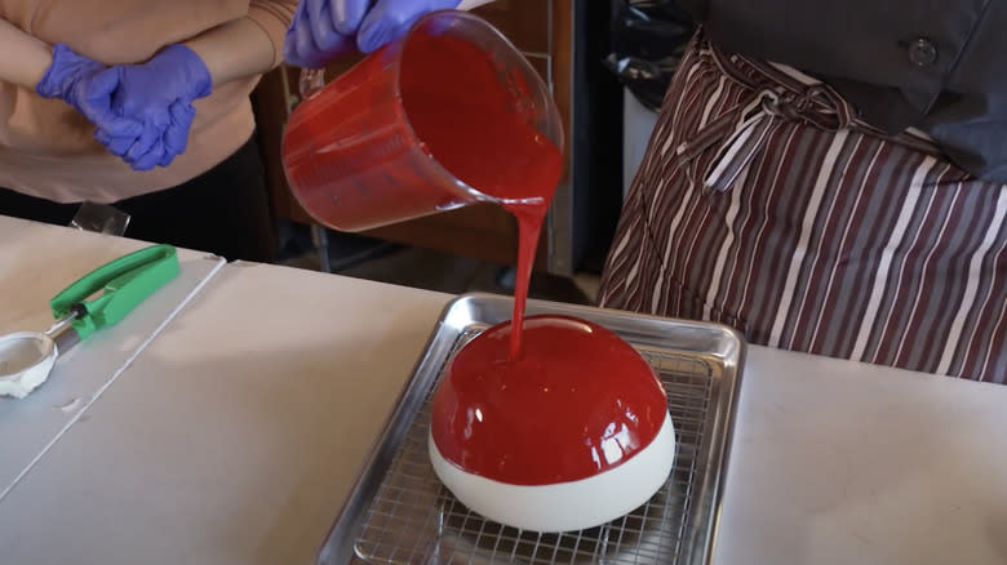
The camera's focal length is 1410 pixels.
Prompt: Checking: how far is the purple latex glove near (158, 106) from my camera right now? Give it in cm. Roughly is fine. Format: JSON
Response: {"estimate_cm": 135}

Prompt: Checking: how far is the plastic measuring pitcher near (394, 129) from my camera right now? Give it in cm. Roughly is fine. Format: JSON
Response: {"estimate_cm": 90}

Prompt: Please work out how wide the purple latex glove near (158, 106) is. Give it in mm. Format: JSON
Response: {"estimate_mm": 96}

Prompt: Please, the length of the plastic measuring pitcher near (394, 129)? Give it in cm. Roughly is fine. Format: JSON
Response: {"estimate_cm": 18}

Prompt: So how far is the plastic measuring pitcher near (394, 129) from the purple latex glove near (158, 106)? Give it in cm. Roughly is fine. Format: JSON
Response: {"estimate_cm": 53}

